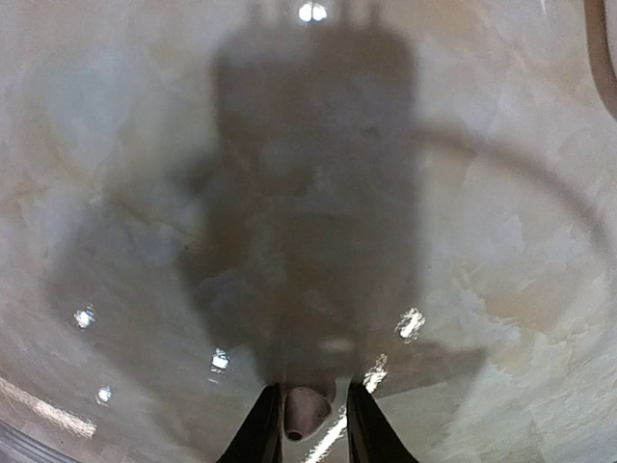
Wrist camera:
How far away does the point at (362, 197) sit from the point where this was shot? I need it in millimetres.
Looks like 64 millimetres.
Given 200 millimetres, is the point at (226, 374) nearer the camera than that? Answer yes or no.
yes
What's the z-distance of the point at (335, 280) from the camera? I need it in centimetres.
Close to 7.3 centimetres.
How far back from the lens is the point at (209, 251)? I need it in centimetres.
Depth: 7.0 centimetres.
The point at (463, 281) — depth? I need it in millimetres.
Maybe 73 millimetres.
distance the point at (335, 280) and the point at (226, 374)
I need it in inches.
Straight line: 1.9 inches.
